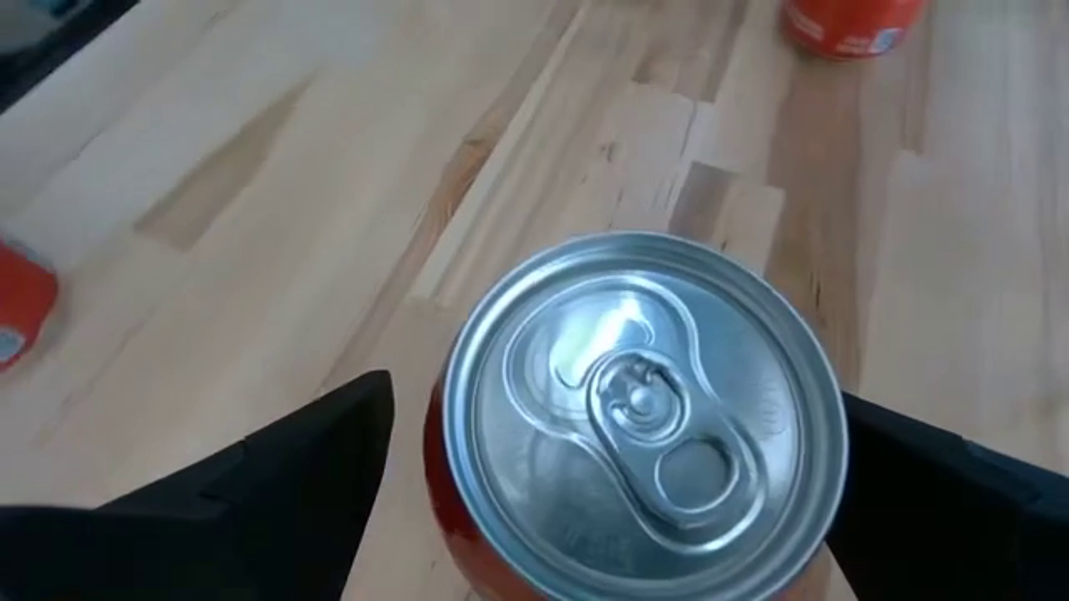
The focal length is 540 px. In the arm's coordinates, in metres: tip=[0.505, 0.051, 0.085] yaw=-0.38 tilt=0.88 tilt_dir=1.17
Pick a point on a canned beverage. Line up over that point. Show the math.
Canned beverage: at (637, 431)
Going straight down, the gripper lands at: (595, 392)
Offset right in the image ≈ 0.003 m
Offset up in the image ≈ -0.016 m
Image right, in the arm's axes = (cos(yaw), sin(yaw)) = (cos(-0.38), sin(-0.38)) = (0.929, -0.371)
Image up, in the arm's axes = (-sin(yaw), cos(yaw)) = (0.371, 0.929)
Move = offset right * image right + offset up * image up = 0.003 * (0.929, -0.371) + (-0.016) * (0.371, 0.929) = (-0.003, -0.016) m
New position = tip + move = (0.505, 0.051) + (-0.003, -0.016) = (0.502, 0.035) m
Length of the move = sqrt((-0.003)^2 + (-0.016)^2) = 0.016 m
Already lined up (within 0.02 m)? 0.016 < 0.02, so yes
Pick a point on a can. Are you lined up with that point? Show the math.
Can: at (844, 30)
Going straight down, the gripper lands at: (595, 392)
Offset right in the image ≈ 0.140 m
Offset up in the image ≈ 0.211 m
Image right, in the arm's axes = (cos(yaw), sin(yaw)) = (cos(-0.38), sin(-0.38)) = (0.929, -0.371)
Image up, in the arm's axes = (-sin(yaw), cos(yaw)) = (0.371, 0.929)
Move = offset right * image right + offset up * image up = 0.140 * (0.929, -0.371) + 0.211 * (0.371, 0.929) = (0.208, 0.144) m
New position = tip + move = (0.505, 0.051) + (0.208, 0.144) = (0.713, 0.195) m
Length of the move = sqrt(0.208^2 + 0.144^2) = 0.253 m
Lined up (within 0.02 m)? 0.253 >= 0.02, so no
